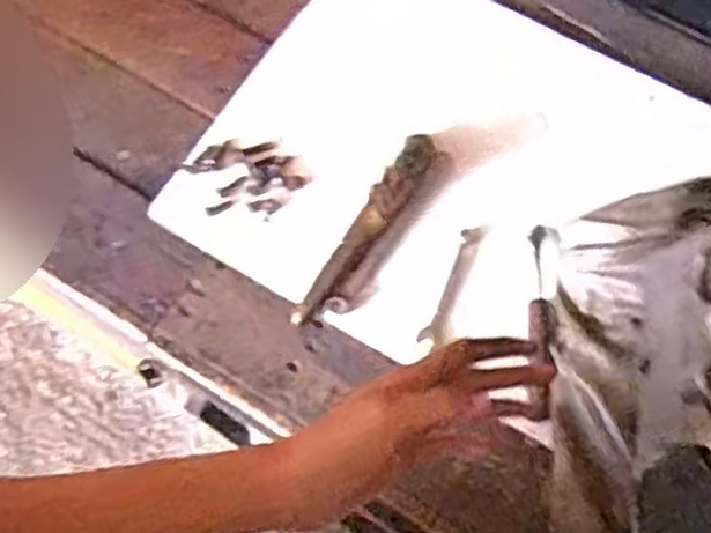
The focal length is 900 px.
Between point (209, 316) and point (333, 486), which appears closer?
point (333, 486)

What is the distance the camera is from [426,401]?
0.453m

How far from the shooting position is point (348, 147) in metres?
0.825

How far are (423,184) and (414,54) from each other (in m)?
0.134

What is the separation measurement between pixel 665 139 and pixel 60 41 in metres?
0.606

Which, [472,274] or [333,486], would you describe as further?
[472,274]

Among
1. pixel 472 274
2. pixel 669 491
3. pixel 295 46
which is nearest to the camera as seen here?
pixel 669 491

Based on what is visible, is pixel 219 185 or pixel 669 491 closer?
pixel 669 491

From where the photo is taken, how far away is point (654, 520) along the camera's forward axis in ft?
1.472

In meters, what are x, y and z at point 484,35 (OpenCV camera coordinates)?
(0.122, -0.216, 0.840)

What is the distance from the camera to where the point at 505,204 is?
803 millimetres

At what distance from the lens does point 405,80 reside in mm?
840

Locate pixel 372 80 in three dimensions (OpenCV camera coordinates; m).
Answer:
(0.018, -0.174, 0.848)

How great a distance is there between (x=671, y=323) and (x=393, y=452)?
171 millimetres

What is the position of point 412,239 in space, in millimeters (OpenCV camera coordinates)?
(51, -23, 791)

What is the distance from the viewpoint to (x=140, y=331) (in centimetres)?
80.2

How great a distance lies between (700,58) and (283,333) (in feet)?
1.544

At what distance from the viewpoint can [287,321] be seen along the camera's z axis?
778 mm

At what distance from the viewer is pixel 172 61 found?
2.993 feet

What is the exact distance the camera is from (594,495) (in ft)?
2.237

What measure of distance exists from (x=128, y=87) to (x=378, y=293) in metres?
0.341

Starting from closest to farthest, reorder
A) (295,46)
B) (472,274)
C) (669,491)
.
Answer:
(669,491)
(472,274)
(295,46)

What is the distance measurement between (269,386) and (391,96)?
0.287 metres
